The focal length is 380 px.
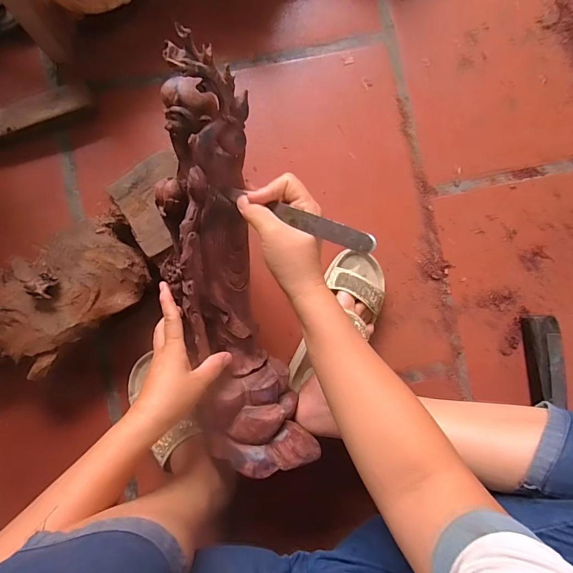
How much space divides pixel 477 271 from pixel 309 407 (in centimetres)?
33.3

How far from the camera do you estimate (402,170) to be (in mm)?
568

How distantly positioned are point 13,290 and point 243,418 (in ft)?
1.097

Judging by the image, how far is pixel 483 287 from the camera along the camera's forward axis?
22.45 inches

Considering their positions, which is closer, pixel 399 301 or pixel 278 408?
pixel 278 408

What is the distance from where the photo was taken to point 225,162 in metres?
0.388

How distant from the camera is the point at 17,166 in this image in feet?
1.831

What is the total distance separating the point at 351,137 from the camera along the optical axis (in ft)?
1.850

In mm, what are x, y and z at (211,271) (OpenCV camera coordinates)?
(-81, -16, 410)

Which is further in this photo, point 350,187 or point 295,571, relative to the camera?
point 350,187

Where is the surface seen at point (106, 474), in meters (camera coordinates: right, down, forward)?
(-0.154, 0.161, 0.322)

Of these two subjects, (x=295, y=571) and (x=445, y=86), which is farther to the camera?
(x=445, y=86)

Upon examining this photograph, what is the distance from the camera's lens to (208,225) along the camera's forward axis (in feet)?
1.277

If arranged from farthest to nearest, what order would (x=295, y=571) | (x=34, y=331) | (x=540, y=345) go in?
(x=540, y=345), (x=34, y=331), (x=295, y=571)

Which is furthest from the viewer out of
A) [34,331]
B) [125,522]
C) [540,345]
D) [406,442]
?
[540,345]

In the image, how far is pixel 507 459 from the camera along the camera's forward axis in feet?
1.275

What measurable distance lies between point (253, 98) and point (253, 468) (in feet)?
1.645

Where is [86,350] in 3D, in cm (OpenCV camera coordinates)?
(-28.3, 9.0, 53.0)

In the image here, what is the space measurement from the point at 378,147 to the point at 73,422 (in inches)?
23.57

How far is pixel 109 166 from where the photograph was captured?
571 mm

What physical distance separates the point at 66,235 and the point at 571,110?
29.23 inches

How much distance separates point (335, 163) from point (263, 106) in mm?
136

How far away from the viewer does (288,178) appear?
35.3 cm
